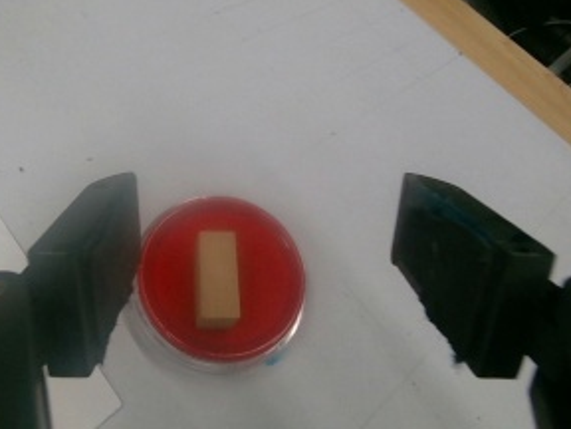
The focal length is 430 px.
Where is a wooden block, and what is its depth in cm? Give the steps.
Pixel: (217, 273)
Opposite edges: (218, 231), (218, 326)
Size in the image = 326 - 231 = 95 px
Physical size ≈ 3.7 cm
Distance from the camera = focal length × physical size / size in the image = 430 × 3.7 / 95 = 16.7 cm
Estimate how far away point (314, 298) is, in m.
0.21
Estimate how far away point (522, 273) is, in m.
0.07
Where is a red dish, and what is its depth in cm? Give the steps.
Pixel: (270, 265)
Opposite edges: (221, 197), (221, 362)
Size in the image = 362 - 197 = 165 px
Physical size ≈ 7.5 cm
Distance from the camera = focal length × physical size / size in the image = 430 × 7.5 / 165 = 19.5 cm
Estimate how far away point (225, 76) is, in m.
0.27
